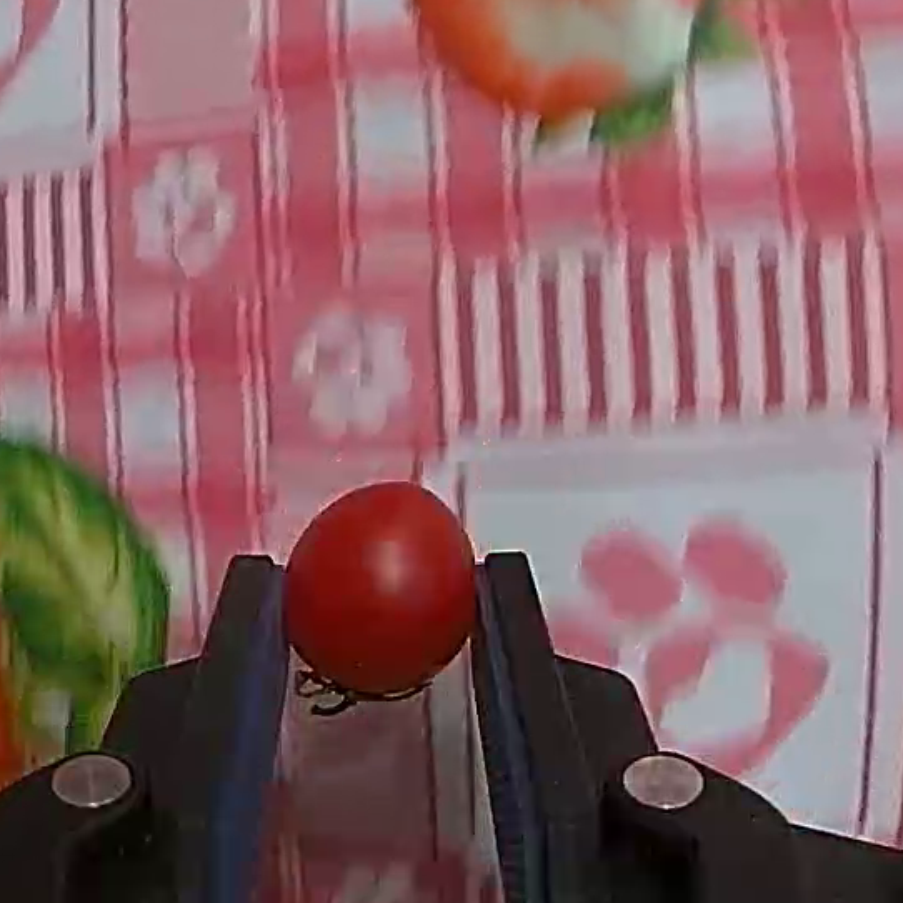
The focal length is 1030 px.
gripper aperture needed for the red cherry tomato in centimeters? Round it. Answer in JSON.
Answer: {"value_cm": 2}
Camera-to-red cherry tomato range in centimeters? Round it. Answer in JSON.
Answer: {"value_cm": 11}
